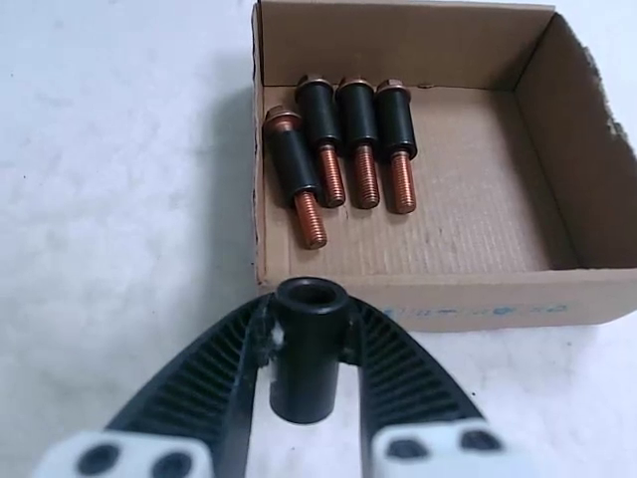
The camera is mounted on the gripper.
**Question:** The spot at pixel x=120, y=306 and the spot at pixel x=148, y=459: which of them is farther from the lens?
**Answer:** the spot at pixel x=120, y=306

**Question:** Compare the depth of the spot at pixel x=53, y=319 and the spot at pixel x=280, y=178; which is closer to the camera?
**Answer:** the spot at pixel x=53, y=319

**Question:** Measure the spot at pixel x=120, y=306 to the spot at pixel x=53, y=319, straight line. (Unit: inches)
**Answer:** approx. 1.0 inches

